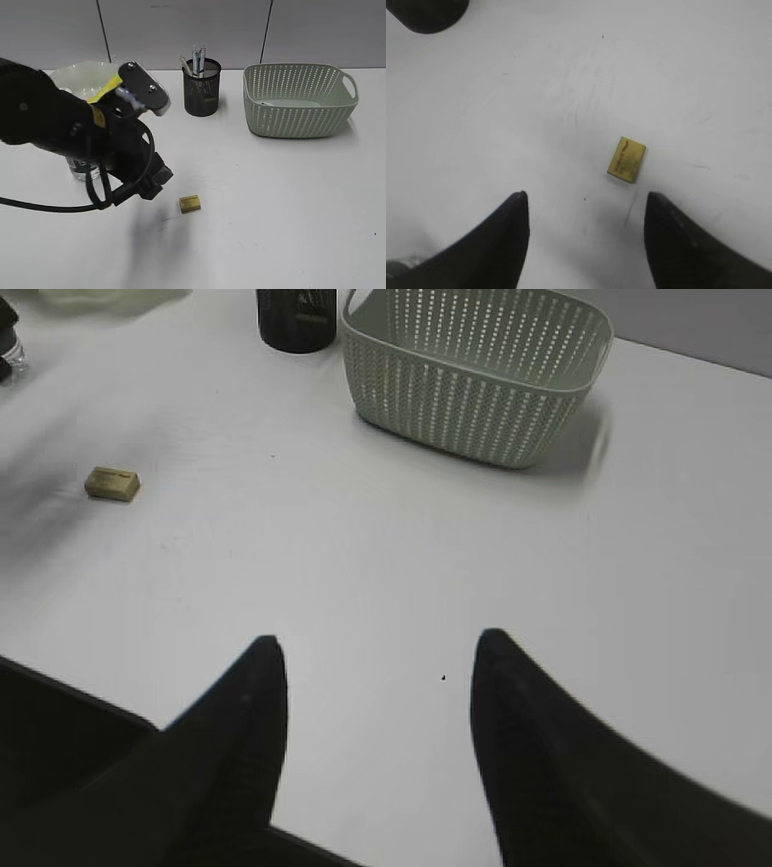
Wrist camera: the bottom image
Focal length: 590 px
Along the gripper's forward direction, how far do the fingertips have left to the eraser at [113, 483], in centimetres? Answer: around 32.9 centimetres
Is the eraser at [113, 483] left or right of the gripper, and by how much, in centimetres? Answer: 19.3 centimetres left
